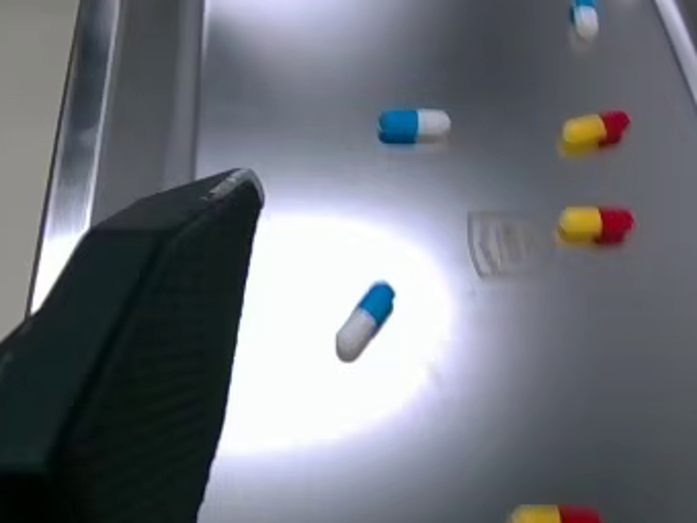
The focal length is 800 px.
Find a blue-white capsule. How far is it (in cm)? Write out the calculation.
Location: (374, 308)
Edge pixels: (338, 357), (391, 287)
Size in pixels = sqrt((391 - 338)^2 + (357 - 287)^2) = 88 px
True size ≈ 2.1 cm
Depth = focal length * true size / size in pixels = 800 * 2.1 / 88 = 19.1 cm
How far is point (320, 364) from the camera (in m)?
0.19
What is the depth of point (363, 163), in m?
0.22
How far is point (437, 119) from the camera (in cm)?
23.1
